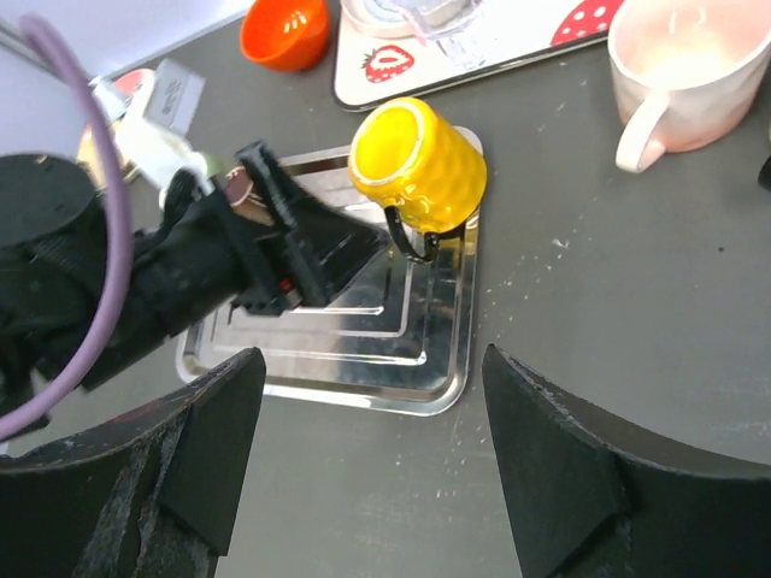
Should someone push the handle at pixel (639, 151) rightward, as the camera sees it, to bring it within the gripper's reach? Answer: No.
Does the handle come after or before the image centre in a left-to-right scan? Answer: After.
